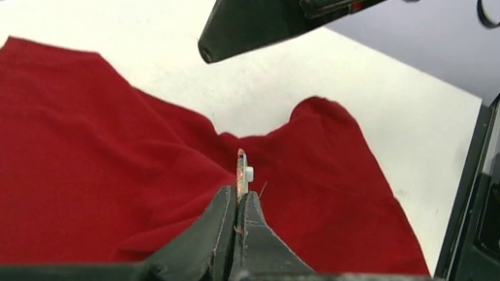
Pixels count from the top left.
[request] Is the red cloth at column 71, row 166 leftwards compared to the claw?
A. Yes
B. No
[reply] A.
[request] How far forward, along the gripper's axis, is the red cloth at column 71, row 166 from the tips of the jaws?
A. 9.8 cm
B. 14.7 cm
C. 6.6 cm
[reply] B.
